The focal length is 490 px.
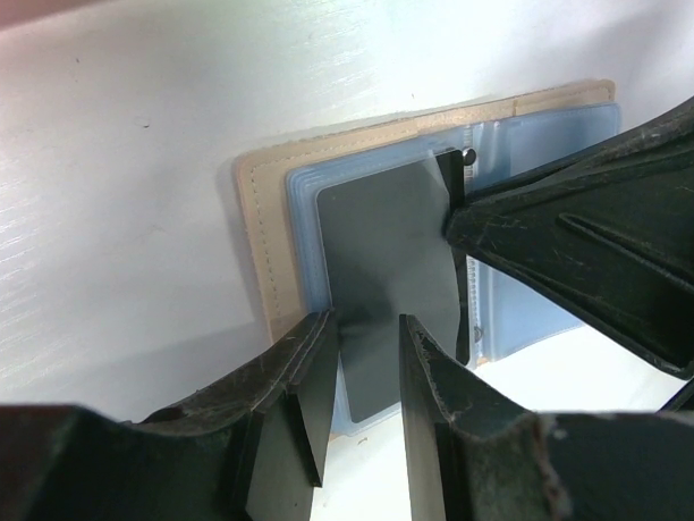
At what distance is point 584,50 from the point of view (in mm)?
184

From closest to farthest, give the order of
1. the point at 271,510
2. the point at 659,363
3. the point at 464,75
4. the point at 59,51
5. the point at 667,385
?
the point at 271,510 < the point at 59,51 < the point at 659,363 < the point at 464,75 < the point at 667,385

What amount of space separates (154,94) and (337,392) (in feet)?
0.342

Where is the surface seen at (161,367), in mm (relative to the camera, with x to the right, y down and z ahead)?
(-50, 29, 137)

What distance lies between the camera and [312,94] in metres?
0.136

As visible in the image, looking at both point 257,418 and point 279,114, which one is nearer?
point 257,418

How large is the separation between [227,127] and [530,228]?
0.090 m

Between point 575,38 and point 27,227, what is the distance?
0.611ft

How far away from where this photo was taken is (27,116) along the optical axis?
0.353 feet

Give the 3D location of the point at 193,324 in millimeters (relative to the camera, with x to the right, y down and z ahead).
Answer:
(-42, 18, 138)

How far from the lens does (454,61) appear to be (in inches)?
6.14

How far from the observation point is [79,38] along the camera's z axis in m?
0.108

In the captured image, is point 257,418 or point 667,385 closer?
point 257,418

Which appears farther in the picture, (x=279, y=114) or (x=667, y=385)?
(x=667, y=385)

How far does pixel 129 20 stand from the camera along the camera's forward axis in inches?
4.38

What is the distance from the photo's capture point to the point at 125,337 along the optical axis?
13.0cm

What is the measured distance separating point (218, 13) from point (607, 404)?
28.4cm

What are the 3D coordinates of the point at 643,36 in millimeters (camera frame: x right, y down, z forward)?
(125, -94, 198)

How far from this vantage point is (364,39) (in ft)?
0.456

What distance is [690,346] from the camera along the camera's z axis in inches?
4.87

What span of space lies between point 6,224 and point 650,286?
6.19 inches

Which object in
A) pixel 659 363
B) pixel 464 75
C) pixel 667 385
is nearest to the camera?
pixel 659 363

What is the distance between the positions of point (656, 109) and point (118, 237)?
22.9cm
